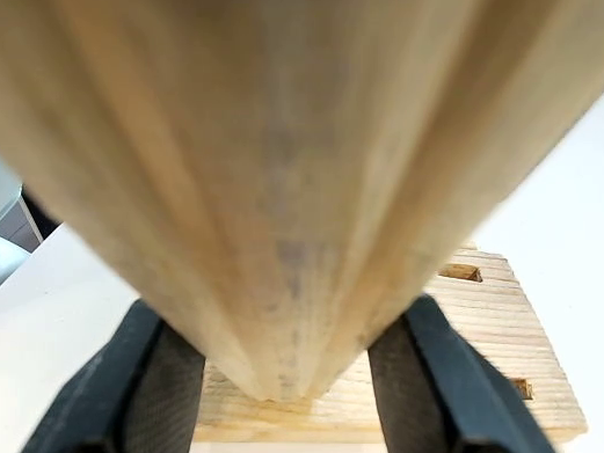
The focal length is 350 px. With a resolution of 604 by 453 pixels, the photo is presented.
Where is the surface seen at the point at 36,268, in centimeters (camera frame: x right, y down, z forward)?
(-16.4, 2.6, 21.4)

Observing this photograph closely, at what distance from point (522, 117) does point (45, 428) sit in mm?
82

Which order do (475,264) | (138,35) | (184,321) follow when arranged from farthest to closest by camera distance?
(475,264) > (184,321) > (138,35)

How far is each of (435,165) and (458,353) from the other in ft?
0.110

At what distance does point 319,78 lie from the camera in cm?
4.3

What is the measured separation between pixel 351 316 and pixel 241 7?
0.051m

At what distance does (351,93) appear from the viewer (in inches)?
1.72

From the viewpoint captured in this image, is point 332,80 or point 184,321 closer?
point 332,80

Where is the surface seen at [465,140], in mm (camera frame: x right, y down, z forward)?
(21, -11, 48)

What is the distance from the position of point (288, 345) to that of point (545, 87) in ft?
0.191

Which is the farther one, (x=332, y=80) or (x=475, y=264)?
(x=475, y=264)

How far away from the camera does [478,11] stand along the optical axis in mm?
42

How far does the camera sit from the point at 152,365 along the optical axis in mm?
59

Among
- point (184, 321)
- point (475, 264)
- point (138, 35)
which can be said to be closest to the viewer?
point (138, 35)

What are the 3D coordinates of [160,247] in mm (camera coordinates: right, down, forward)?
(-23, 3, 56)

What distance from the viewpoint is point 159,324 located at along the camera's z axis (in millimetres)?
64

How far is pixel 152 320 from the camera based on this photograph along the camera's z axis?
65 mm

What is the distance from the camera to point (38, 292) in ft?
0.668

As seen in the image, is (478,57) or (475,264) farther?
(475,264)

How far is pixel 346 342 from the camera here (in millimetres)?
73

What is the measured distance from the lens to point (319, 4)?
0.039 metres

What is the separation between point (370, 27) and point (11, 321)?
0.238 m

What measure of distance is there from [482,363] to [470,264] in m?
0.140
